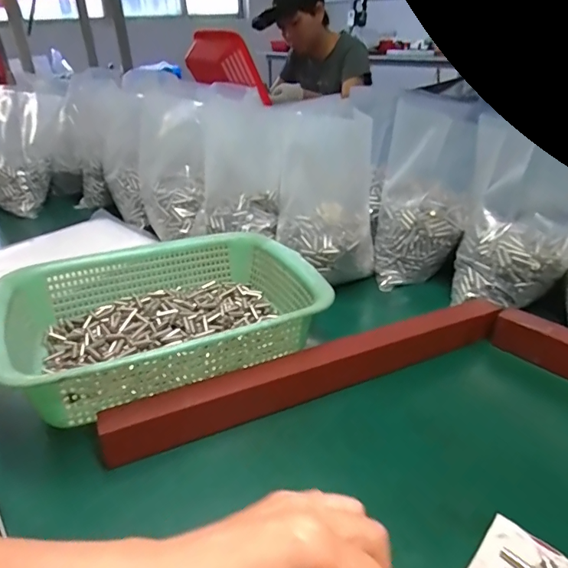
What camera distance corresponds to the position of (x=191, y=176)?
66.9 centimetres

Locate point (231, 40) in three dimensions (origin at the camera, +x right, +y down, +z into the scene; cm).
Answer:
(-13.5, -62.6, 113.7)

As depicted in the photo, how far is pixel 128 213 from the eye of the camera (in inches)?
29.28

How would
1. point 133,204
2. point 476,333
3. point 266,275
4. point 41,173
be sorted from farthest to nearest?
point 41,173, point 133,204, point 266,275, point 476,333

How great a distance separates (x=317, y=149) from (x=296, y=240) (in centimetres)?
11.0

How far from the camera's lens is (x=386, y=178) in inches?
22.88

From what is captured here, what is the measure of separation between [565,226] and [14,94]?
833mm

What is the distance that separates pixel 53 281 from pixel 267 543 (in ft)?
1.289

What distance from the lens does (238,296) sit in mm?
514

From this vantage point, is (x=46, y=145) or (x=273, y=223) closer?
(x=273, y=223)

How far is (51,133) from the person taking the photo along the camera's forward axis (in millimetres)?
774

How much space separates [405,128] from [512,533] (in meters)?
0.429

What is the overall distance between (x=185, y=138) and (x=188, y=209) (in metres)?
0.102

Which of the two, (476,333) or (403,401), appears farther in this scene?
(403,401)

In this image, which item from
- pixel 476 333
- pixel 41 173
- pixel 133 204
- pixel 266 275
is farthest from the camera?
pixel 41 173

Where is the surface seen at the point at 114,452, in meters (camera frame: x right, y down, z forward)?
(-0.127, 0.127, 0.332)

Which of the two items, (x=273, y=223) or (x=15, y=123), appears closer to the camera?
(x=273, y=223)

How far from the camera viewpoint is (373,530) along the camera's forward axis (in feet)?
0.701

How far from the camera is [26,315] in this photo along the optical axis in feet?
1.457

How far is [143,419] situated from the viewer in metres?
0.333

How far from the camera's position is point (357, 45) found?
136.9cm

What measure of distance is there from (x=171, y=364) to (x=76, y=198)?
24.04 inches

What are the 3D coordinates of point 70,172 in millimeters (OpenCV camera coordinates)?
(-418, -218, 867)
